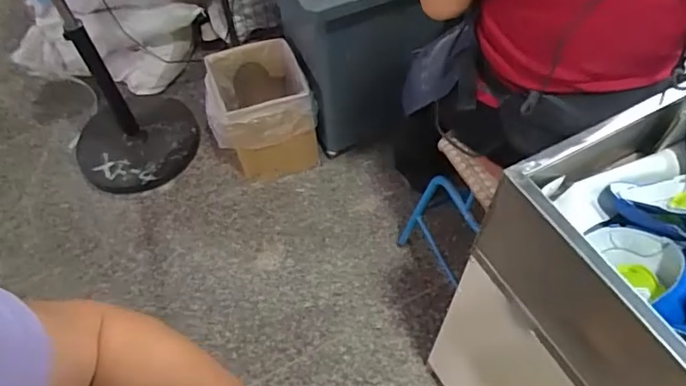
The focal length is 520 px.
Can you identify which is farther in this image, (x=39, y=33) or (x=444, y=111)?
(x=39, y=33)

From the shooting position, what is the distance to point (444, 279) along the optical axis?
1.597m

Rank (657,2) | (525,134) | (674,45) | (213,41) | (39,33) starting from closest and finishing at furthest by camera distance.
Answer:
(657,2), (674,45), (525,134), (39,33), (213,41)

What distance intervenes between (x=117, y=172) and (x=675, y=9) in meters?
1.642

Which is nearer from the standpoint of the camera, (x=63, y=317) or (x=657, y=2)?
(x=63, y=317)

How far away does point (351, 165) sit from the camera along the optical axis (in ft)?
5.946

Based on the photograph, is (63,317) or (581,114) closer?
(63,317)

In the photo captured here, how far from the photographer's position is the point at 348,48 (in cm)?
165.6

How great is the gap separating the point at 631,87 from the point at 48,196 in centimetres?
178.0

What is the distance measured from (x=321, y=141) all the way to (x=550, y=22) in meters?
1.166

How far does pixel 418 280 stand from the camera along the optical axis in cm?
159.7

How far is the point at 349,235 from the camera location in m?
1.687

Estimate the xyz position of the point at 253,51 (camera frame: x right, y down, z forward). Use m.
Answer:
(-0.284, -0.450, 1.656)

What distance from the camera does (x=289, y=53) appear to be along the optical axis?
1617mm

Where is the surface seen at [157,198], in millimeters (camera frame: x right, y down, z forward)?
(-631, 19, 1775)

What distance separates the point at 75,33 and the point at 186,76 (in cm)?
64.5

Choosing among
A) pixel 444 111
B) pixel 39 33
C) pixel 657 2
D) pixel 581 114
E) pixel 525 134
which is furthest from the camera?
pixel 39 33

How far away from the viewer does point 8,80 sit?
2.066m

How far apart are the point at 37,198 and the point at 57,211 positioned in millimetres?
106

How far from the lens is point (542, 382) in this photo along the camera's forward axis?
130.4 centimetres

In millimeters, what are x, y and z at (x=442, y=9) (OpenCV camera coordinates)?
(151, -278, 789)

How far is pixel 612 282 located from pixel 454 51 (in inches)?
21.38

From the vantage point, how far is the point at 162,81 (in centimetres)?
199.5
